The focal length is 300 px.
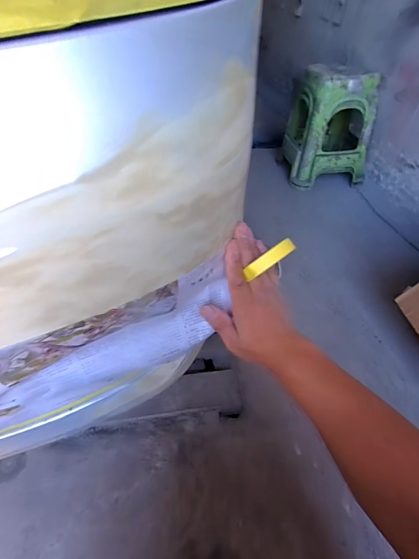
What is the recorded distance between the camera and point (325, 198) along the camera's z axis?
1.676 meters

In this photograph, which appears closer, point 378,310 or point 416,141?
point 378,310

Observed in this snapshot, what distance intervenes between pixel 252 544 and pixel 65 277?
2.177ft

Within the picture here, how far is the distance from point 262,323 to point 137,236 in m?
0.177

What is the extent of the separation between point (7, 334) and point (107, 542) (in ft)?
1.890

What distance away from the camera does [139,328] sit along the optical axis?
0.325 metres

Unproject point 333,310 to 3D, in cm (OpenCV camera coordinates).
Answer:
(43.9, 11.0, 106.6)

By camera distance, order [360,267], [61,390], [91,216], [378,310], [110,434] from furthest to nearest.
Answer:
[360,267] → [378,310] → [110,434] → [61,390] → [91,216]

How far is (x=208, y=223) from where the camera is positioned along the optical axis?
26.3 centimetres

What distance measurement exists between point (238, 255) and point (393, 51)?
70.38 inches

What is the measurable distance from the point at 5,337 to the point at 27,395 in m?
0.132

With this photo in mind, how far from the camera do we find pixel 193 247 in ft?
0.871

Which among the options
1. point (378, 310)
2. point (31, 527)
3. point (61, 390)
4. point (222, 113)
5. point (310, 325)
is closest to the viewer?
point (222, 113)

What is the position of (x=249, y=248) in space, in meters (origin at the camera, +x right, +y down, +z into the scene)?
(0.044, -0.035, 0.335)

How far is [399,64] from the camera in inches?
56.89

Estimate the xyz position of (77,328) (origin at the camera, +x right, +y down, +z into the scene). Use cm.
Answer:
(-10.9, 4.0, 24.9)

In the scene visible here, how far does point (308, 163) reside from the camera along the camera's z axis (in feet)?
5.098

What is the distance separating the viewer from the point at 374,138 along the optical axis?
1.630 meters

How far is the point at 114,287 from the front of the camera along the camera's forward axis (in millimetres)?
242

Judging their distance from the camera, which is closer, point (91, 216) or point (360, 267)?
point (91, 216)

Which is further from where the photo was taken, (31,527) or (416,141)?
(416,141)

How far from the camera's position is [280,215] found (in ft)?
5.075

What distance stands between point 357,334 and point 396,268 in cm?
43.5
